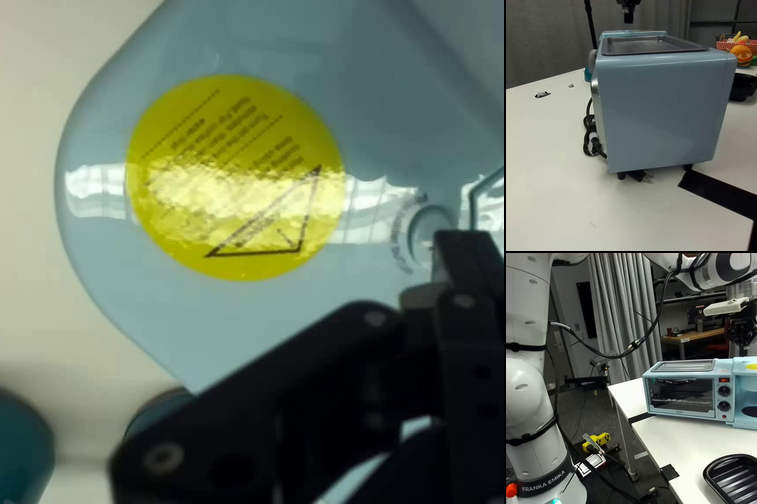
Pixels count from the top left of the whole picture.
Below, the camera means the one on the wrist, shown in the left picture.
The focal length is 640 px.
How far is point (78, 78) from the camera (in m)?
0.385
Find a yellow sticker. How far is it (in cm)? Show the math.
Pixel: (234, 176)
Edges: (126, 177), (347, 177)
Apparent size = 347 - 126 = 221 px
Actual size ~ 6.6 cm
Distance from the camera = focal length * actual size / apparent size = 640 * 6.6 / 221 = 19.1 cm
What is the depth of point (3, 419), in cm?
46.0
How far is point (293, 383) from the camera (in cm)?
10.2
